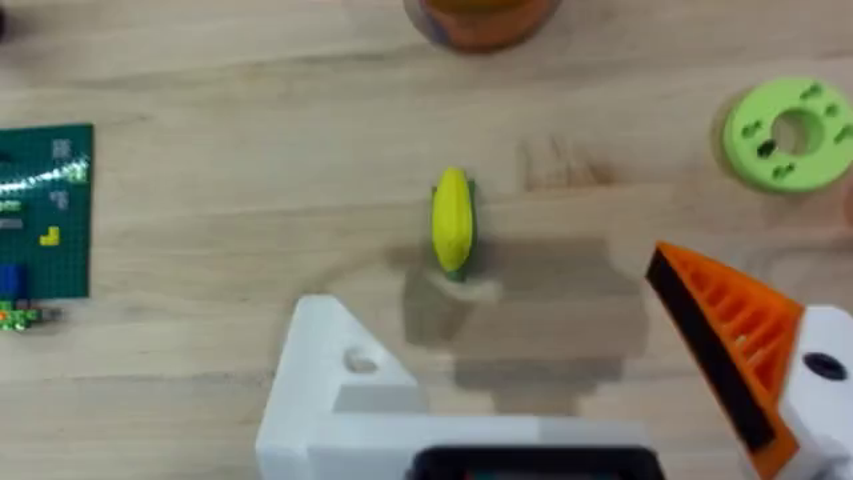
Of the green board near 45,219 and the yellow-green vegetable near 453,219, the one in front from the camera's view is the yellow-green vegetable.
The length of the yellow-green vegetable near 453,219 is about 9.2 centimeters.
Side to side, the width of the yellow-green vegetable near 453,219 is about 3.5 centimeters.
